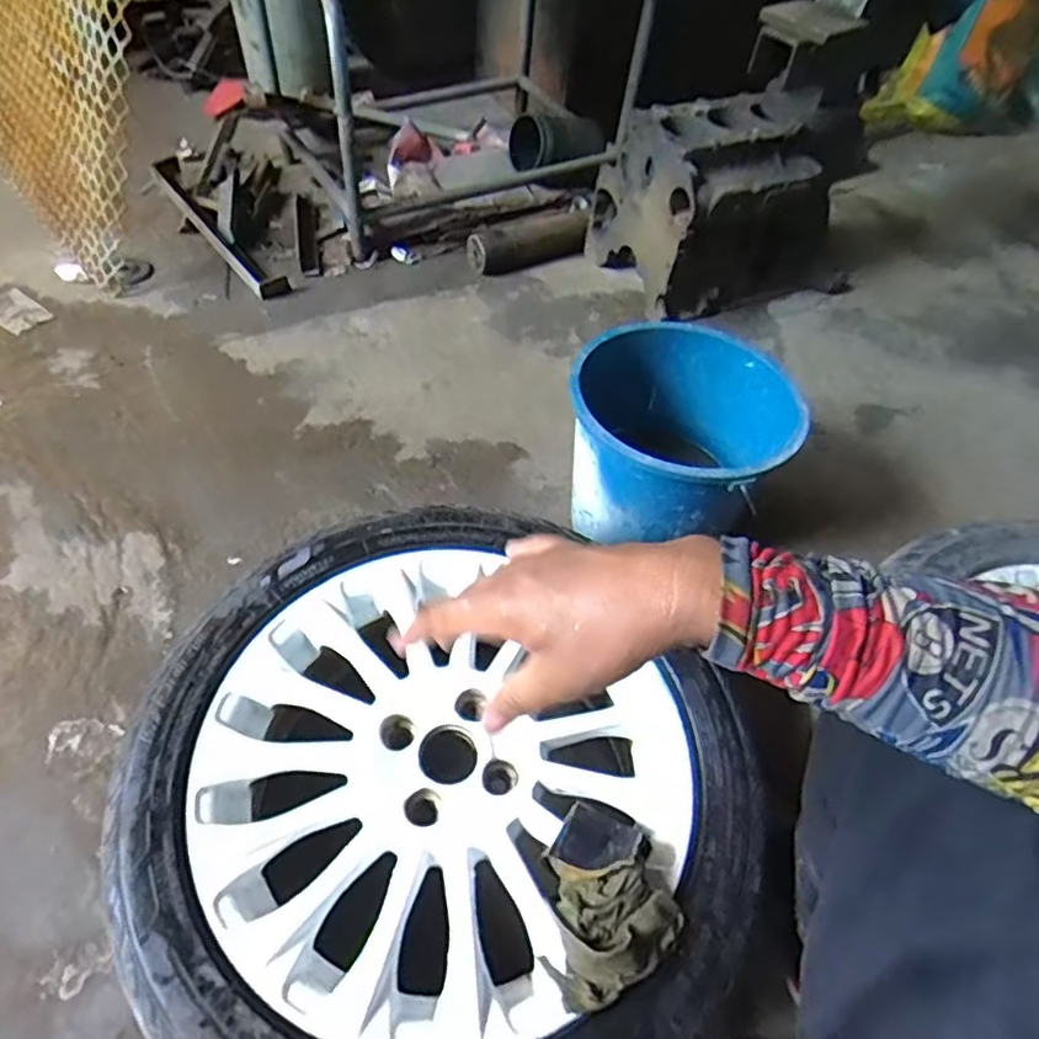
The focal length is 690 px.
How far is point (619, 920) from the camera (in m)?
0.522
